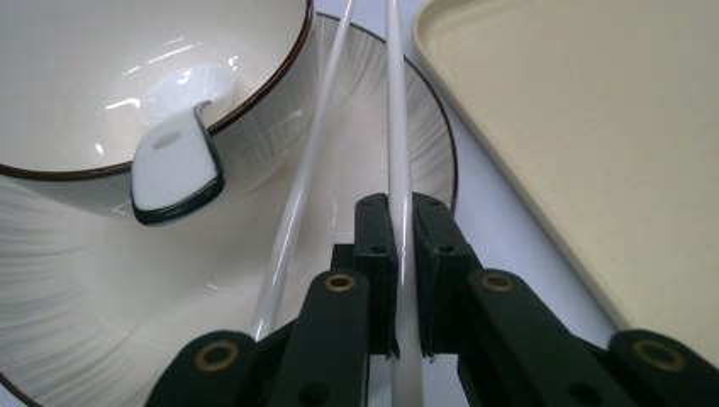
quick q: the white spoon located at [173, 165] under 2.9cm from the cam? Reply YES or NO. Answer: NO.
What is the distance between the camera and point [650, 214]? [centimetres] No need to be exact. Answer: The depth at point [650, 214] is 15cm.
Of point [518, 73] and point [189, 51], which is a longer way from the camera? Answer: Between point [518, 73] and point [189, 51], the more distant from the lens is point [518, 73].
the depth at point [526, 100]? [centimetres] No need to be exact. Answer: Along the camera's viewing axis, point [526, 100] is 18cm out.
